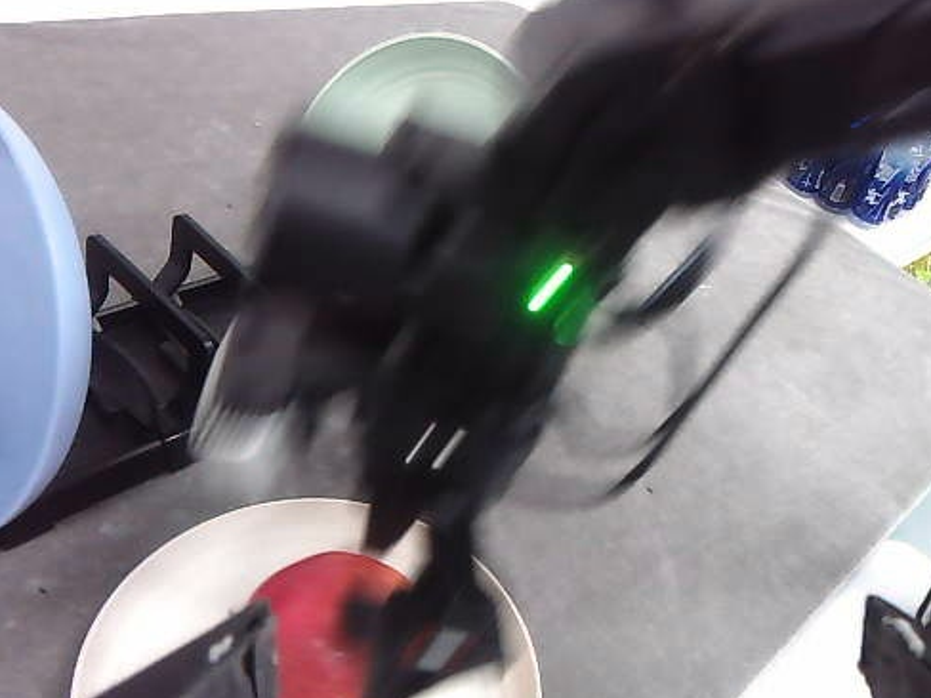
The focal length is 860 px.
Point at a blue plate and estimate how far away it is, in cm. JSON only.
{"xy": [14, 313], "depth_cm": 37.1}
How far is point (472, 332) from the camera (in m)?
0.267
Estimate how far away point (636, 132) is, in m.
0.242
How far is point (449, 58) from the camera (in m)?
0.580
